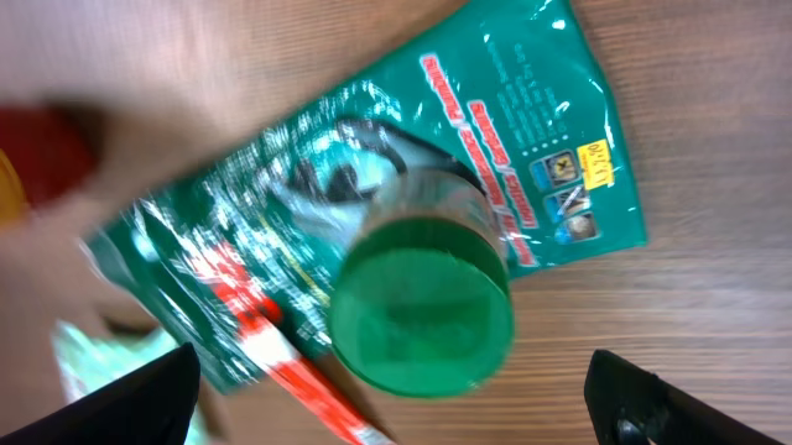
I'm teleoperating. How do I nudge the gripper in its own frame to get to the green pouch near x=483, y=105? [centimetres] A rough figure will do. 4 centimeters to the right; 4 centimeters up; 11 centimeters forward.
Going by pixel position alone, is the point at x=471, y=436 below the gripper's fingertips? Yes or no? Yes.
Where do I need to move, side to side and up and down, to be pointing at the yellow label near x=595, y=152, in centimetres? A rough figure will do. 9 centimeters to the right; 3 centimeters up.
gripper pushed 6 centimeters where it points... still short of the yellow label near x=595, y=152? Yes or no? Yes.
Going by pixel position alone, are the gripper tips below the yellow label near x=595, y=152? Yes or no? Yes.
